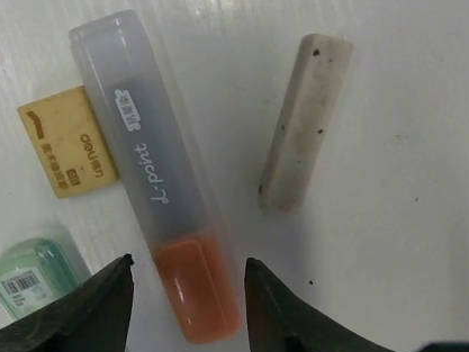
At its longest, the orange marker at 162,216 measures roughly 115 mm.
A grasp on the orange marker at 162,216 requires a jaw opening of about 28 mm.
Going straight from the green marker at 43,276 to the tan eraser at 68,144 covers 49 mm.
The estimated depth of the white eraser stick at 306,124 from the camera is 129 mm.
